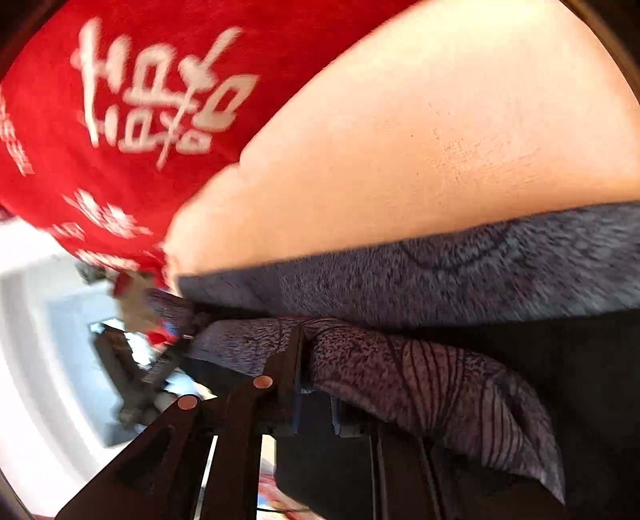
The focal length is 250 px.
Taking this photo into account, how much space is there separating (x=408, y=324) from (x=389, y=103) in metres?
0.097

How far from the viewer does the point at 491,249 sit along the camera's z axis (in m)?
0.067

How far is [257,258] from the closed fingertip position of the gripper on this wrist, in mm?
118

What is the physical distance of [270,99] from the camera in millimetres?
133

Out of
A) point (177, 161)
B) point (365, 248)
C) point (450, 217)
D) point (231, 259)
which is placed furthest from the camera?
point (231, 259)

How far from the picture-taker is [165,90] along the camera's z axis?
0.104 metres

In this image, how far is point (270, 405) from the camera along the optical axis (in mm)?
70

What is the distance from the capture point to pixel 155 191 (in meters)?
0.268

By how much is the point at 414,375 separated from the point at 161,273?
114.9 cm

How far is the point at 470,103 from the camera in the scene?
6.1 cm

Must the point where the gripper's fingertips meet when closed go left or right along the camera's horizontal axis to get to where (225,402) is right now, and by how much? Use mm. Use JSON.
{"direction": "left", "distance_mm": 30}

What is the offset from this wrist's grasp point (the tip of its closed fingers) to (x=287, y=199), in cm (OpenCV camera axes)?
(-2.1, -8.8, 4.0)

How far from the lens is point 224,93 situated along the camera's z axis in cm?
11.9

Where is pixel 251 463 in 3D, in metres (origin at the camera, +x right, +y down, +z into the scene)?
(-0.016, 0.047, 0.046)

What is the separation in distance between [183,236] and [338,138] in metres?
0.393

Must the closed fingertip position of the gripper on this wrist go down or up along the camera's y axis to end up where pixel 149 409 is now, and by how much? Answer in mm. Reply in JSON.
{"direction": "down", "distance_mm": 107}

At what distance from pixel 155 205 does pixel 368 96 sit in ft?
1.144

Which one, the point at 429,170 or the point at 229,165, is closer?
the point at 429,170

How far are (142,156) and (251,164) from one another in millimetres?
120

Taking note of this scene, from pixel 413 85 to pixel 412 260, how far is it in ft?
0.250

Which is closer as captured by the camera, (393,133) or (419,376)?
(419,376)

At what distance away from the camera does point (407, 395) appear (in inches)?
2.58

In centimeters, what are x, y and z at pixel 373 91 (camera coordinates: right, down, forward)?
(2.7, -8.4, 9.0)

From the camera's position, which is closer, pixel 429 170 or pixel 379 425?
pixel 379 425

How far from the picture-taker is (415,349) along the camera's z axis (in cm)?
8.1

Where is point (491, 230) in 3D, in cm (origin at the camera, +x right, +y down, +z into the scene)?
(6.1, -1.4, 6.8)

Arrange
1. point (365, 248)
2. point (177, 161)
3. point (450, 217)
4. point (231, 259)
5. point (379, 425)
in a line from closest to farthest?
point (379, 425) → point (450, 217) → point (365, 248) → point (177, 161) → point (231, 259)
